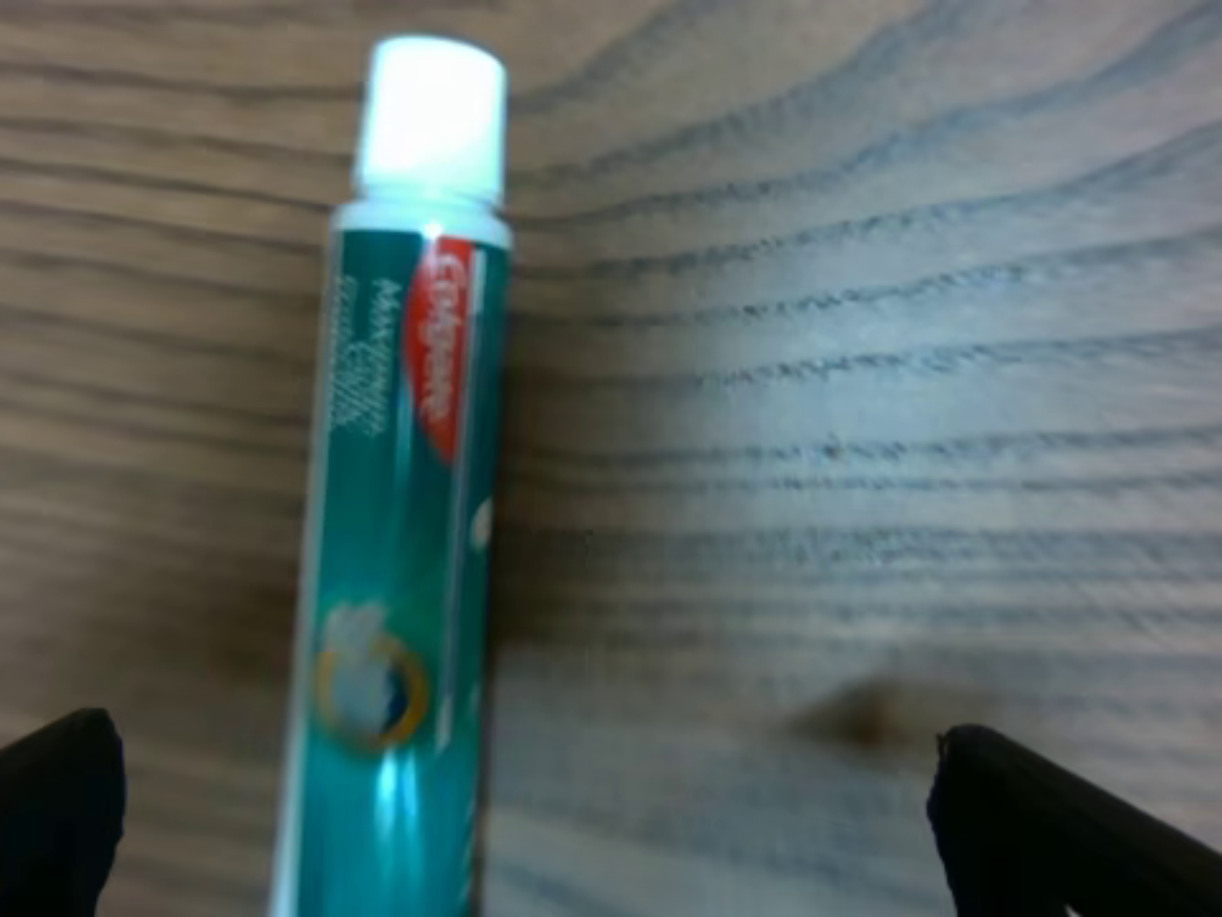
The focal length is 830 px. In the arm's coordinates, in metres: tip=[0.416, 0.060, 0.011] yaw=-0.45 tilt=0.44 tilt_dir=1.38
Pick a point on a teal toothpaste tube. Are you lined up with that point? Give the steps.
Teal toothpaste tube: pixel (383, 773)
Where the gripper would land: (545, 696)
Gap right in the image ≈ -0.018 m
Gap up in the image ≈ -0.004 m
Image right, in the arm's axes = (cos(yaw), sin(yaw)) = (cos(-0.45), sin(-0.45)) = (0.900, -0.435)
Image up, in the arm's axes = (-sin(yaw), cos(yaw)) = (0.435, 0.900)
Move = gap right * image right + gap up * image up = -0.018 * (0.900, -0.435) + (-0.004) * (0.435, 0.900) = (-0.018, 0.004) m
Target = tip + move = (0.416, 0.060) + (-0.018, 0.004) = (0.398, 0.064) m
Distance to move = sqrt((-0.018)^2 + 0.004^2) = 0.018 m
Lined up (within 0.02 m)? 0.018 < 0.02, so yes
